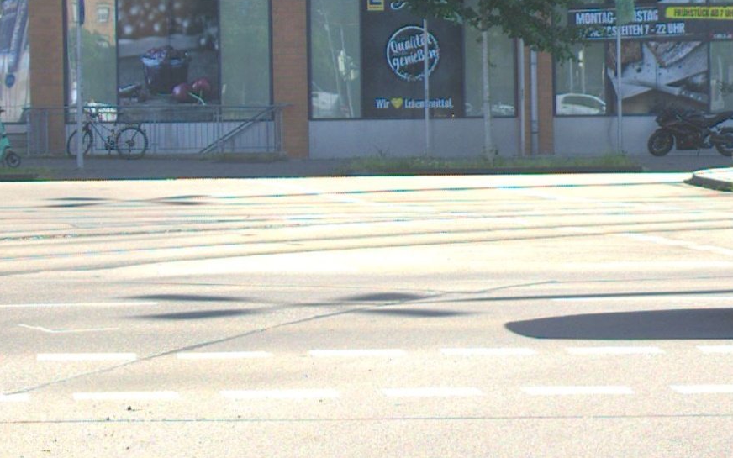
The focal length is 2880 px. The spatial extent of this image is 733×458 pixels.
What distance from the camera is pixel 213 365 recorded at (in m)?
14.6

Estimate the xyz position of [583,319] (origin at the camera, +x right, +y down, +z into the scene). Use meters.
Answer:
(1.28, 0.53, 16.98)

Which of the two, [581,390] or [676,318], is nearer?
[581,390]

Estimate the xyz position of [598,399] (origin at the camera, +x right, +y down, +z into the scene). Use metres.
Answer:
(1.07, 0.78, 13.26)

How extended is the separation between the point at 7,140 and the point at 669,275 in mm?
36417

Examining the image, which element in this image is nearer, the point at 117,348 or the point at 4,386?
the point at 4,386

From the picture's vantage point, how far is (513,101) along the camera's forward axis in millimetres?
62901

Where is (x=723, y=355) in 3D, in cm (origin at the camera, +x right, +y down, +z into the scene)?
(187, 66, 1508)

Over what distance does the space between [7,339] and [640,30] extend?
157 feet

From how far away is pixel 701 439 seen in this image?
39.3 feet

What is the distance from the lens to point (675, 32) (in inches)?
2469

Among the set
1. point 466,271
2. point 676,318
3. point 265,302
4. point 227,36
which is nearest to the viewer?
point 676,318

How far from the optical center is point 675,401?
1315cm

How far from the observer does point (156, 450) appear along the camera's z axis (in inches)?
459

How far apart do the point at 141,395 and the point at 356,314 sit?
401cm

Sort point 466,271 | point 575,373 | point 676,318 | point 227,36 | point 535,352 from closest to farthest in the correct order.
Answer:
point 575,373
point 535,352
point 676,318
point 466,271
point 227,36

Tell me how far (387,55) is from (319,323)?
46.2m

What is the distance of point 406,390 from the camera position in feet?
44.2

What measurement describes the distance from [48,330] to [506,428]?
4.83 metres

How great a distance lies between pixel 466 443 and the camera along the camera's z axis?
461 inches

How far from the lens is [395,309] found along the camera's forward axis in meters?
17.7

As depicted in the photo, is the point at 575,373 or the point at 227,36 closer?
the point at 575,373

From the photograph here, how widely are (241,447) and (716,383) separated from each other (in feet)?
10.1
